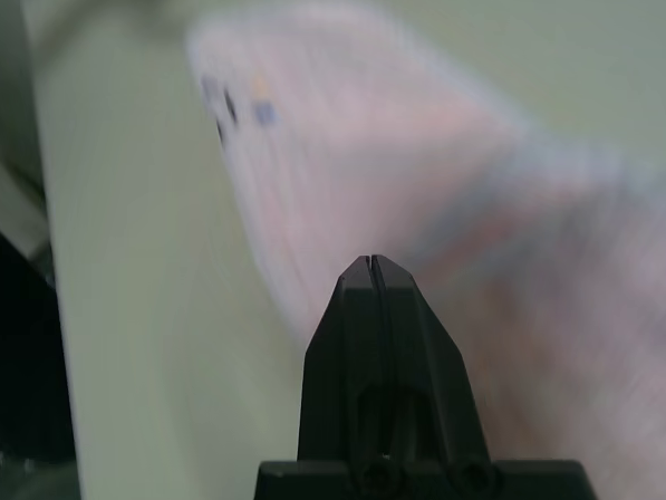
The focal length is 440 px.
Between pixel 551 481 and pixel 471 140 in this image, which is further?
pixel 471 140

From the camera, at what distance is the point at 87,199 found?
31.1 cm

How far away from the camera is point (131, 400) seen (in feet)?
0.690

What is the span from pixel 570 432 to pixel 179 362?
0.540ft

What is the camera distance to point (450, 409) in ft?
0.255

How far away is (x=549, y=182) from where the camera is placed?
0.184 meters

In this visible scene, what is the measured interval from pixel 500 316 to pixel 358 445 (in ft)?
0.354

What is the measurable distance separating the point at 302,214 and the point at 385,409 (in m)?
0.150

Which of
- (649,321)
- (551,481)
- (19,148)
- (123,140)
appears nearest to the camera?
(551,481)

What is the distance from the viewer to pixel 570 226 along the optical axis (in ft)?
0.564

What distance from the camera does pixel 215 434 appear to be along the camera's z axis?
184 mm

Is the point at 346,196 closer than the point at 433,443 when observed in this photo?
No

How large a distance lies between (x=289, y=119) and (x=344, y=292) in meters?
0.158

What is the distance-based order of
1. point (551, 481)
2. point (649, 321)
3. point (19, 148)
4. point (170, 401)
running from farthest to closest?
point (19, 148)
point (170, 401)
point (649, 321)
point (551, 481)

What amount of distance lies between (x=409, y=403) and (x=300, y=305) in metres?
0.120

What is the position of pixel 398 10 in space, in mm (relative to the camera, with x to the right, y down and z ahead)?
(44, -160, 291)

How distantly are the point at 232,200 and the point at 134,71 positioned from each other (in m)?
0.220

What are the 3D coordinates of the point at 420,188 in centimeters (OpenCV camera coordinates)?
(4.1, -2.9, 20.7)

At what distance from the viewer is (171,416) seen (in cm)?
19.6

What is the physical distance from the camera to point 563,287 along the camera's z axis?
0.162m

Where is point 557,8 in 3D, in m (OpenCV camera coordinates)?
(0.122, -0.131, 0.235)

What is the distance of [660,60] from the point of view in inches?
7.65

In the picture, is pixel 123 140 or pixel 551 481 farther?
pixel 123 140
